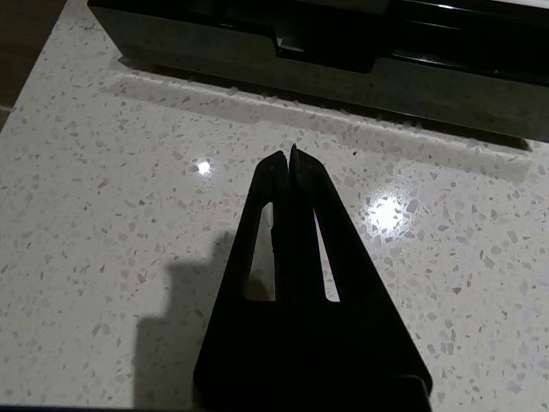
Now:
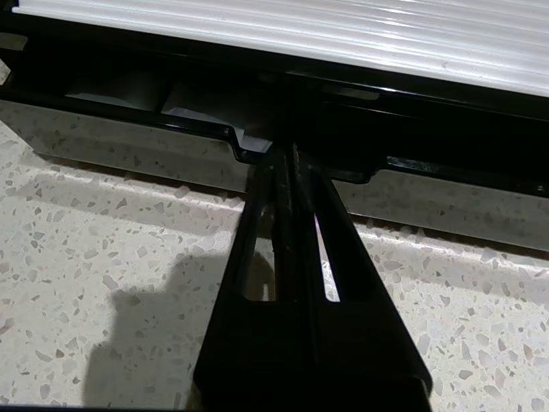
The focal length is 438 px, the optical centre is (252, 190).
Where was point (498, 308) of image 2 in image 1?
[475, 182]
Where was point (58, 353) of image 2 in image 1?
[141, 203]
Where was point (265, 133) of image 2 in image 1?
[299, 43]
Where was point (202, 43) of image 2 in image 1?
out of view
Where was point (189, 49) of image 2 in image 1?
out of view
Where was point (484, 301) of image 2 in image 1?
[464, 177]
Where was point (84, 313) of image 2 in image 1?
[159, 177]
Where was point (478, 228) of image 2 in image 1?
[459, 115]
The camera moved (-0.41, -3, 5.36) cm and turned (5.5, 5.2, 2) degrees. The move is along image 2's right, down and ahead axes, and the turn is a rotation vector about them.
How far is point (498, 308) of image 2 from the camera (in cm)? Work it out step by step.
Same point in image 1: (475, 182)
Lens distortion: small
Corrected for the turn = (475, 182) rotated by (-5.5, -5.2, -2) degrees = (428, 217)
Parallax in y = 217 - 308 = -91 px
Pixels from centre = 217 - 190 = 27 px
Depth = (focal length * move down - pixels from centre * move ahead) / parallax = (438 * (-3) - 27 * 5.36) / (-91) = (-1314 - 144.72) / (-91) = -1458.72 / (-91) = 16.0 cm
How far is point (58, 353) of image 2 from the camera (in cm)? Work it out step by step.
Same point in image 1: (141, 203)
Lens distortion: small
Corrected for the turn = (141, 203) rotated by (-5.5, -5.2, -2) degrees = (98, 251)
Parallax in y = 251 - 353 = -102 px
Pixels from centre = 251 - 190 = 61 px
Depth = (focal length * move down - pixels from centre * move ahead) / parallax = (438 * (-3) - 61 * 5.36) / (-102) = (-1314 - 326.96) / (-102) = -1640.96 / (-102) = 16.1 cm
